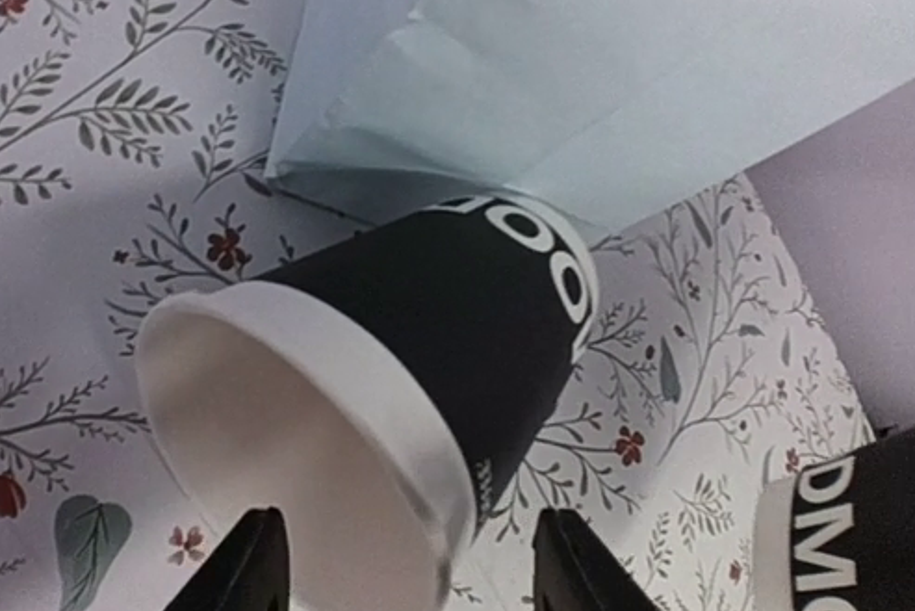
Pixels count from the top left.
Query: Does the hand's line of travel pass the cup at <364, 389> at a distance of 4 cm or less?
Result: Yes
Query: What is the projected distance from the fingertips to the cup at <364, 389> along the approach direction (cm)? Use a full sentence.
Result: The axial distance from the jaws to the cup at <364, 389> is 1.4 cm.
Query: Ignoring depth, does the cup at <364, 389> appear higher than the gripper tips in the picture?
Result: Yes.
